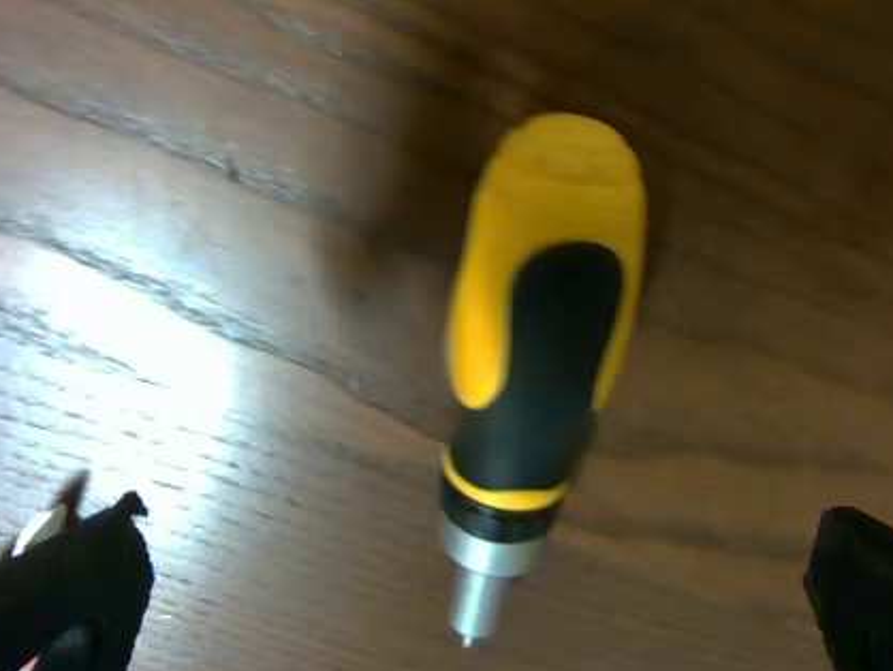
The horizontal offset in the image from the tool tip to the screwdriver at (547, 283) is 11 mm to the right.
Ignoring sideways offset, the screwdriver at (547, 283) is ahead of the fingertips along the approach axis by 23 mm.
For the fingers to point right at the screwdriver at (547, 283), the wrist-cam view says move up.
